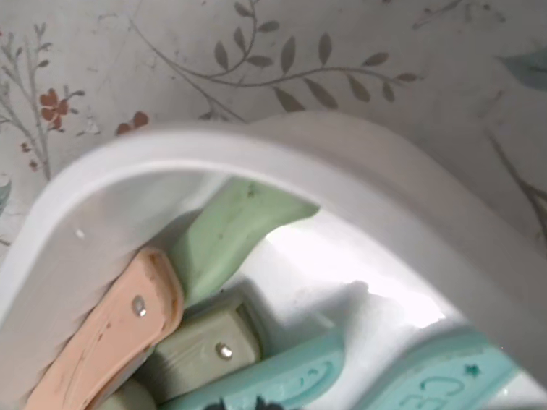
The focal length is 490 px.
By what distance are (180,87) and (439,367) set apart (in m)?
0.10

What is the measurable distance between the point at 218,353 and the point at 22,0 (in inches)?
4.82

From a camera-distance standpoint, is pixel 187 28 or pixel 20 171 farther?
pixel 20 171

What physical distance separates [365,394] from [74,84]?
0.414 feet

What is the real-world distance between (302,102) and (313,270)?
44 mm

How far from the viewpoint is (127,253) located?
142 mm

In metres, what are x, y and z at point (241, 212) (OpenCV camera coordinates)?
(-0.009, 0.001, 0.134)

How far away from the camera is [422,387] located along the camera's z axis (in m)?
0.13

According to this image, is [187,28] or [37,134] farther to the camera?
[37,134]

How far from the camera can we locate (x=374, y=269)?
0.13 meters

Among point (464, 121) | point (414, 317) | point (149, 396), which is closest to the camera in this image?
point (464, 121)

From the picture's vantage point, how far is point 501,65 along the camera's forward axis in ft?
0.35

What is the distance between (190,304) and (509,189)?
92 millimetres

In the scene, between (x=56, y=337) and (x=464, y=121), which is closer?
(x=464, y=121)

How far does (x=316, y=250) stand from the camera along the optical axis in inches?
5.42

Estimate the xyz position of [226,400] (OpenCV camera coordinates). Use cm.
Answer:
(-1.5, 5.4, 15.1)

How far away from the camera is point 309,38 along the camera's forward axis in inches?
4.71

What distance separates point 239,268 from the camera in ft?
0.49

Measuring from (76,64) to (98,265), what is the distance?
0.06 m

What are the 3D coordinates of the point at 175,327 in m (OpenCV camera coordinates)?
(-0.029, 0.033, 0.146)

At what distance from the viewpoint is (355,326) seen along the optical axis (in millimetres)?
141

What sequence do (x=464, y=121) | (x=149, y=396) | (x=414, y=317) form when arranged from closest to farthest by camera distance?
(x=464, y=121) → (x=414, y=317) → (x=149, y=396)

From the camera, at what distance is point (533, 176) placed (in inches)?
4.42
